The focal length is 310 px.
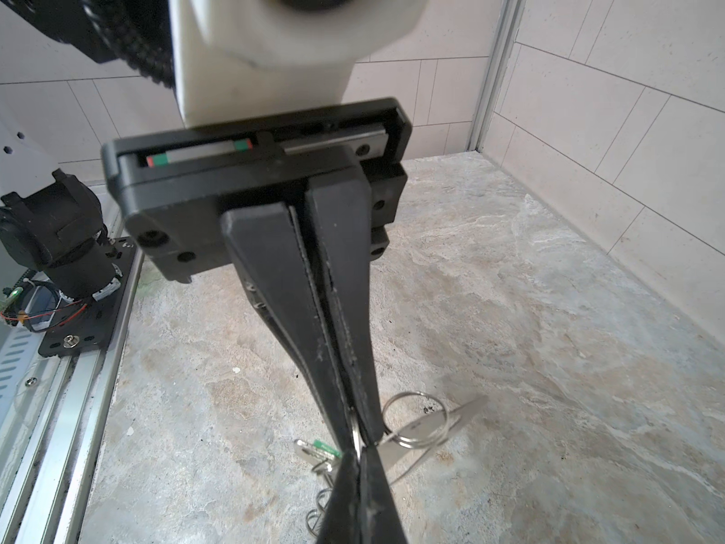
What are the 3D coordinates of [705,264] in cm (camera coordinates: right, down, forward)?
(45.4, -0.8, 42.3)

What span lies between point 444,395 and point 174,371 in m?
0.31

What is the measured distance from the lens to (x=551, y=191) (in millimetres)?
625

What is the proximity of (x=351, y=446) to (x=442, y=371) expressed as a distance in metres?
0.29

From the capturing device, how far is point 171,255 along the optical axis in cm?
10.7

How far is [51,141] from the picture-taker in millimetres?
557

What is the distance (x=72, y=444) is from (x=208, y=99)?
0.36 m

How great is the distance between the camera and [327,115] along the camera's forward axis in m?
0.11

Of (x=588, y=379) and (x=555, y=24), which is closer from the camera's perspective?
(x=588, y=379)

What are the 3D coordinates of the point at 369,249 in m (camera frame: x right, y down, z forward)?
(0.002, -0.006, 0.097)

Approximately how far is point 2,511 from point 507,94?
95.0cm

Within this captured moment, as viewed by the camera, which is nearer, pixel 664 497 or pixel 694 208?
pixel 664 497

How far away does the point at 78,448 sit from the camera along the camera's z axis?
0.28 meters

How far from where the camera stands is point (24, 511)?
23.9 centimetres

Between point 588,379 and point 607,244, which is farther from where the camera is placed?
point 607,244

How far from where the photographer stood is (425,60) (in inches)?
26.10

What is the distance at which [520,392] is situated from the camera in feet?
1.10
